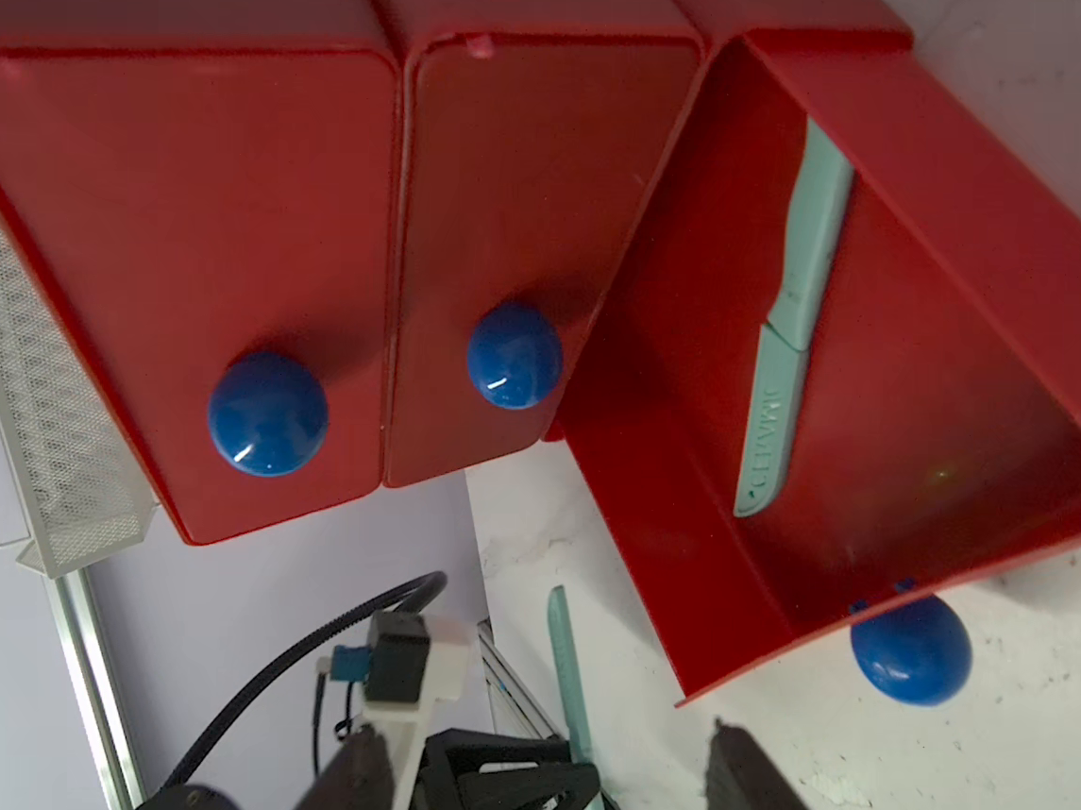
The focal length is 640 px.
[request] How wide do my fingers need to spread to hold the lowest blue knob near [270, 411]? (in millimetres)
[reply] 30
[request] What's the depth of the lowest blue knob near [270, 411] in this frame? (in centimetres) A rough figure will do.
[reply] 16
